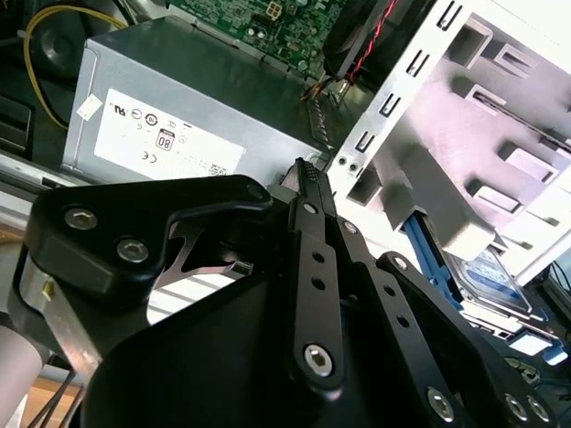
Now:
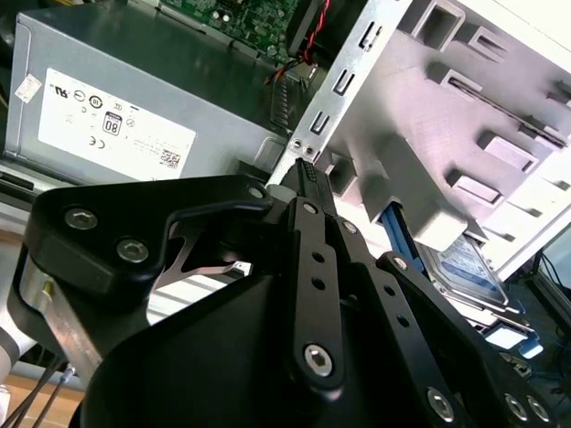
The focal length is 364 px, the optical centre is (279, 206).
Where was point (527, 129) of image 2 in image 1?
[548, 141]
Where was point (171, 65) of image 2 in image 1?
[219, 84]
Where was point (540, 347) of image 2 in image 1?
[564, 354]
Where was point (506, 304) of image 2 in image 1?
[530, 312]
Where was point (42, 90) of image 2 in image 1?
[102, 109]
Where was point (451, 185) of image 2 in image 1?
[472, 194]
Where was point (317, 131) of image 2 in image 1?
[361, 149]
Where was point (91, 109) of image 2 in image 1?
[147, 126]
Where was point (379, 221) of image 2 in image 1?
[402, 230]
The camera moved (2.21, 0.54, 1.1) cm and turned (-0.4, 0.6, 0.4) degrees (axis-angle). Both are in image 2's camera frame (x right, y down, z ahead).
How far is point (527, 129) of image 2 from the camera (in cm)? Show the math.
Same point in image 1: (548, 141)
Lens distortion: small
Without the rotation = (548, 141) rotated by (0.4, -0.6, -0.4) degrees = (542, 137)
Shift in x = 542 − 527 = 15 px
Pixels from centre = 542 − 279 = 263 px
Depth = (focal length × move right − pixels from centre × move ahead) ÷ shift = (364 × 2.21 − 263 × 1.1) ÷ 15 = (804.44 − 289.3) ÷ 15 = 515.14 ÷ 15 = 34.3 cm
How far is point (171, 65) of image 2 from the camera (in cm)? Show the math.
Same point in image 1: (219, 84)
Lens distortion: small
Without the rotation = (219, 84) rotated by (0.4, -0.6, -0.4) degrees = (214, 81)
Shift in x = 214 − 171 = 43 px
Pixels from centre = 214 − 279 = -65 px
Depth = (focal length × move right − pixels from centre × move ahead) ÷ shift = (364 × 2.21 − (-65) × 1.1) ÷ 43 = (804.44 − (-71.5)) ÷ 43 = 875.94 ÷ 43 = 20.4 cm
